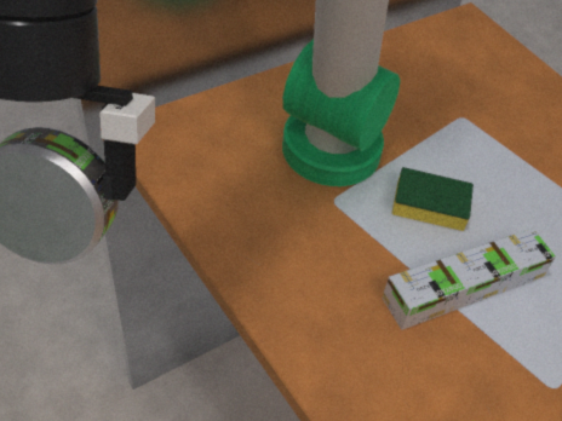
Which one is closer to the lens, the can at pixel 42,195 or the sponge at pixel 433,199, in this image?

The can.

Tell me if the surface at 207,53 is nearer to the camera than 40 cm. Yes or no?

No.

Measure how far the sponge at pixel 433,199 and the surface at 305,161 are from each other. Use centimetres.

About 16.6 cm.

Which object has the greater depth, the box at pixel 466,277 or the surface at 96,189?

The box at pixel 466,277.

